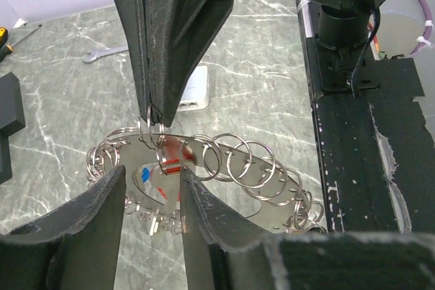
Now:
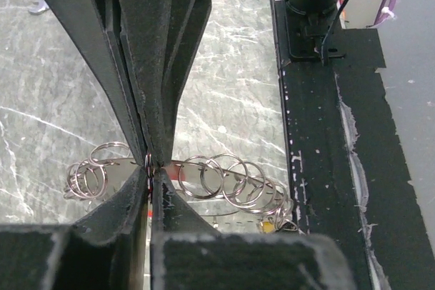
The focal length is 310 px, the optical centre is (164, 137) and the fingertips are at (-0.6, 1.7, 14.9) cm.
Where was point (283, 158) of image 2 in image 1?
[319, 188]
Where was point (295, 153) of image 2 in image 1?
[331, 183]
